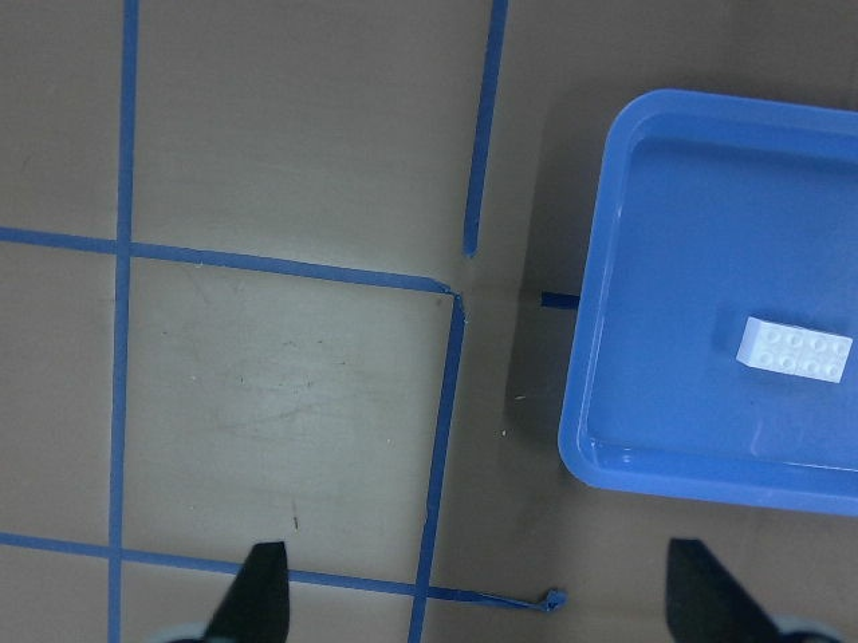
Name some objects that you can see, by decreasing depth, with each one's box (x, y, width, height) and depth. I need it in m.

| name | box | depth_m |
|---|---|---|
| blue plastic tray | [559, 90, 299, 424] | 0.424 |
| white toy brick | [736, 316, 117, 67] | 0.422 |

